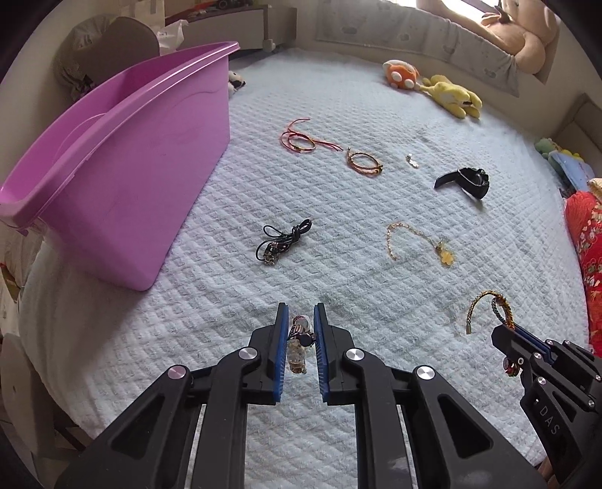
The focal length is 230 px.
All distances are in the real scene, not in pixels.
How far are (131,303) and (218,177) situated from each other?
0.714 feet

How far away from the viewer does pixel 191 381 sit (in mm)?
61

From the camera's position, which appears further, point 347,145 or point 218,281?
point 347,145

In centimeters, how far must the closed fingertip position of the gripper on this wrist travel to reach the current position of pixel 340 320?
10.5

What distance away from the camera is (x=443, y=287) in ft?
0.798

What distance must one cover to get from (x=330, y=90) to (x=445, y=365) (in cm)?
65.5

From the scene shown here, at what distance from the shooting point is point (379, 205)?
0.306 meters

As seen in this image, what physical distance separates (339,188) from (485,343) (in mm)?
295

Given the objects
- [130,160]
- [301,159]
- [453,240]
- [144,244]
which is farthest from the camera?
[301,159]

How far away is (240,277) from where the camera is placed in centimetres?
24.2

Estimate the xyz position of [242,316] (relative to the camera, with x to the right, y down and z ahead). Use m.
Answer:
(-0.059, 0.065, 0.219)

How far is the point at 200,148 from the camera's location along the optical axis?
0.855 feet

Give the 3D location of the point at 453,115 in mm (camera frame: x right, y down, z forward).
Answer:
(516, -464, 555)

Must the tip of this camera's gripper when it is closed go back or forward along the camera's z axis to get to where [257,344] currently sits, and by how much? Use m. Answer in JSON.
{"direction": "back", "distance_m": 0.047}

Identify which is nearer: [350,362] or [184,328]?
[350,362]

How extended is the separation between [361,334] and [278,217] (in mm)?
168

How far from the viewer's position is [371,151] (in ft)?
1.221

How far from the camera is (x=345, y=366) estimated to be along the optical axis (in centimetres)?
7.1

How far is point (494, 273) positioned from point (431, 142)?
12.64 inches

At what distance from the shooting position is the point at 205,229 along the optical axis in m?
0.271

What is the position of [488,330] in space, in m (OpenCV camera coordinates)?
(0.244, 0.102, 0.213)

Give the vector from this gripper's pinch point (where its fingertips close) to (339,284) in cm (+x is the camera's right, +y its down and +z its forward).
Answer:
(4.1, 0.0, 11.1)

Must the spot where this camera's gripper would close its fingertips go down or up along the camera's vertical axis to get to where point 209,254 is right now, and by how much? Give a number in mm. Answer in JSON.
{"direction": "up", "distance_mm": 32}

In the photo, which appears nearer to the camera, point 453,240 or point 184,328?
point 184,328

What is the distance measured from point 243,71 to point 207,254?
0.731 meters

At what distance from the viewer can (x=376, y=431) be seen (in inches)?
1.61

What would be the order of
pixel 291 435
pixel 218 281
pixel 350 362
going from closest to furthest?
pixel 350 362
pixel 291 435
pixel 218 281
